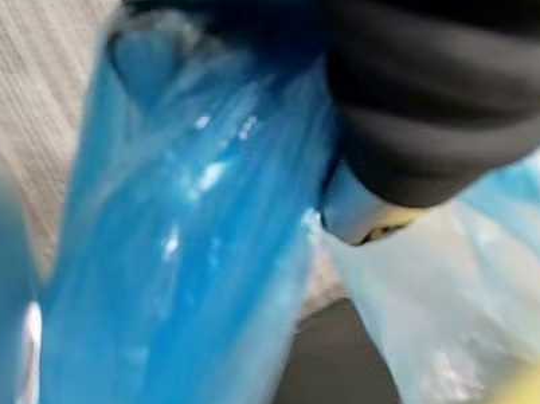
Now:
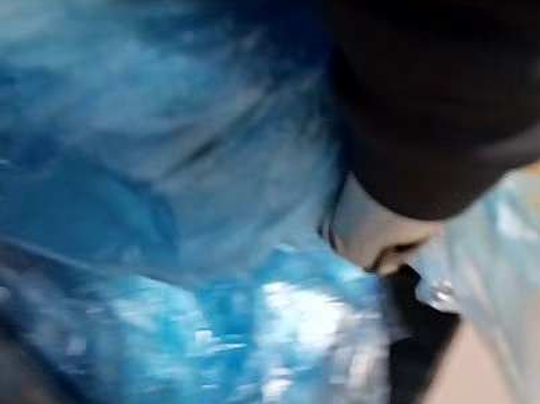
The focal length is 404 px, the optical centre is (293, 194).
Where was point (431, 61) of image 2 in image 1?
on the gripper
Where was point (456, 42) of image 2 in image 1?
on the gripper
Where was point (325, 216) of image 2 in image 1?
moved
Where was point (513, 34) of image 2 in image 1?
on the gripper
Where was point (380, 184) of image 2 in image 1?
on the gripper
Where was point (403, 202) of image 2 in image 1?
on the gripper
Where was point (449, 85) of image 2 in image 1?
on the gripper
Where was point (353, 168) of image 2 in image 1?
on the gripper
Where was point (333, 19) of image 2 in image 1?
on the gripper
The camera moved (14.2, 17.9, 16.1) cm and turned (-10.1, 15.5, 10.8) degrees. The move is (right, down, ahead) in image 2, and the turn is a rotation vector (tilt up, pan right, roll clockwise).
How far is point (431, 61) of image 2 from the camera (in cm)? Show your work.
Match in image 1: it moves with the camera, so can't triangulate
Depth ≈ 6.1 cm
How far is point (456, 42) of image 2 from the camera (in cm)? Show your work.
Match in image 1: it moves with the camera, so can't triangulate
Depth ≈ 5.6 cm
